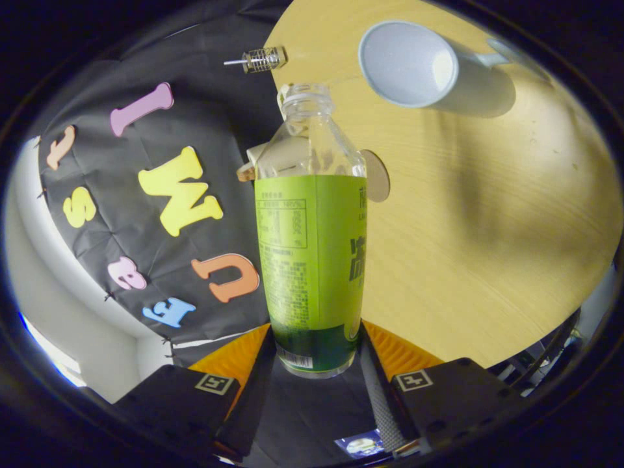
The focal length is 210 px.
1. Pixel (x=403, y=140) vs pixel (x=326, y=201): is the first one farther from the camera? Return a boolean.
True
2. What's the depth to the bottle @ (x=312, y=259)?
About 9.0 centimetres.
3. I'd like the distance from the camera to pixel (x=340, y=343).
About 10.6 centimetres.
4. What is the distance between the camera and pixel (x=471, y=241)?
About 19.8 centimetres.
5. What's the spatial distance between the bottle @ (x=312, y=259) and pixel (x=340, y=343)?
About 6.4 centimetres.
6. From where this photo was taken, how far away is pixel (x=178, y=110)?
About 50.7 centimetres.
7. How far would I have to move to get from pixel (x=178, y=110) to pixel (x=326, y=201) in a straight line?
About 83.2 centimetres.
